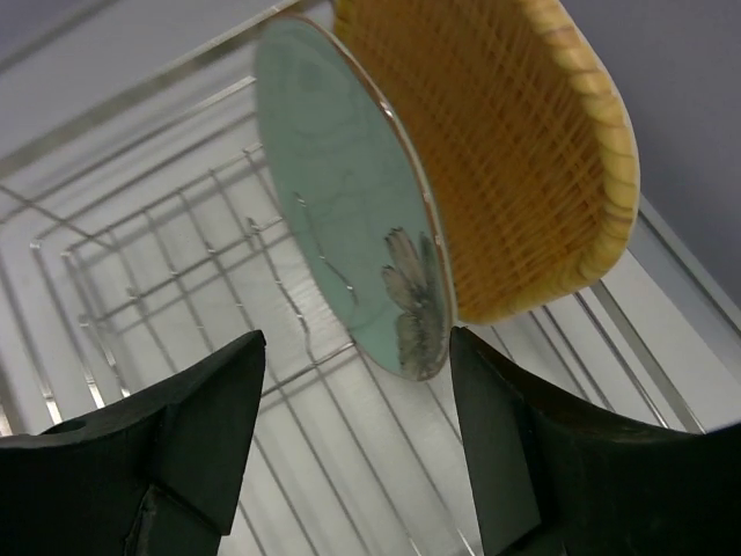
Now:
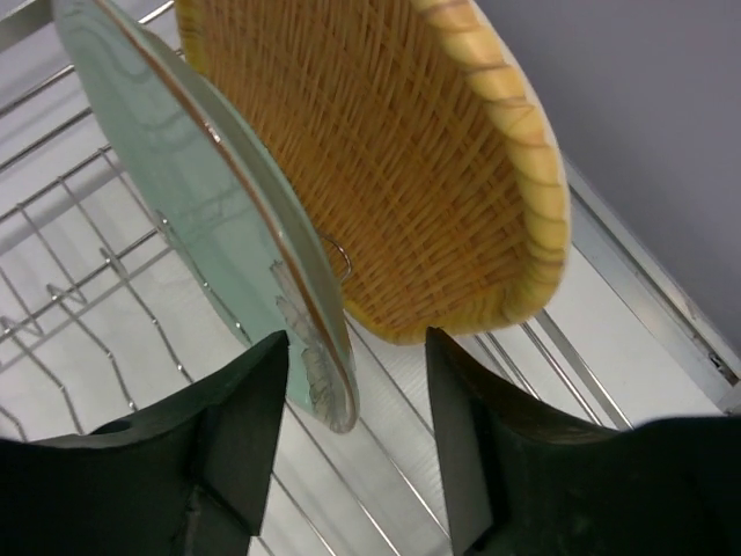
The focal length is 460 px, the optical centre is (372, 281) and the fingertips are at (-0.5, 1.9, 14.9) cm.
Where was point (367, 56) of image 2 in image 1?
[486, 75]
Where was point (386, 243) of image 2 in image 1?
[477, 233]
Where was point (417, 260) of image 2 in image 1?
[505, 244]
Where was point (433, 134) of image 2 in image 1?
[533, 133]
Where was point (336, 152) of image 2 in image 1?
[443, 157]
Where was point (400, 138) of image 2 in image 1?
[503, 140]
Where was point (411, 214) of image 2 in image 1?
[505, 204]
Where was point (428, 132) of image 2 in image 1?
[529, 132]
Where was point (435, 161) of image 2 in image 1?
[532, 155]
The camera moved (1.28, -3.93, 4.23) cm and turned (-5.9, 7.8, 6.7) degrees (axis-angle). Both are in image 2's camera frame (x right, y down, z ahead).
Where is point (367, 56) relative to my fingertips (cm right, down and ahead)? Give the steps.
In image 1: (486, 75)
Lens distortion: small
Corrected for the turn = (486, 75) rotated by (5.9, -7.8, -6.7) degrees = (398, 11)
Disparity in y = 11 − 56 = -45 px
Pixels from centre = 11 − 281 = -270 px
Depth = (focal length × move down − pixels from centre × move ahead) / disparity = (460 × (-3.93) − (-270) × 4.23) / (-45) = (-1807.8 − (-1142.1)) / (-45) = -665.7 / (-45) = 14.8 cm
Right of the camera = (x − centre x) × depth / focal length = (367 − 372) × 14.8 / 460 = -0.2 cm
Down from the camera = (y − centre y) × depth / focal length = (56 − 281) × 14.8 / 460 = -7.2 cm
Offset = (right, down, depth) − fingertips = (-0.2, -7.2, 14.8) − (-0.5, 1.9, 14.9) = (0.3, -9.1, -0.1) cm
Is that point where the fingertips would close? no
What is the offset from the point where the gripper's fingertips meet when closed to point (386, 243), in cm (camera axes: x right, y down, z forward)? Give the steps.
In image 1: (477, 233)
Lens distortion: small
Corrected for the turn = (477, 233) rotated by (5.9, -7.8, -6.7) degrees = (405, 178)
Disparity in y = 178 − 243 = -65 px
Pixels from centre = 178 − 281 = -103 px
Depth = (focal length × move down − pixels from centre × move ahead) / disparity = (460 × (-3.93) − (-103) × 4.23) / (-65) = (-1807.8 − (-435.69)) / (-65) = -1372.11 / (-65) = 21.1 cm
Right of the camera = (x − centre x) × depth / focal length = (386 − 372) × 21.1 / 460 = 0.6 cm
Down from the camera = (y − centre y) × depth / focal length = (243 − 281) × 21.1 / 460 = -1.7 cm
Offset = (right, down, depth) − fingertips = (0.6, -1.7, 21.1) − (-0.5, 1.9, 14.9) = (1.1, -3.6, 6.2) cm
Is that point where the fingertips would close? no
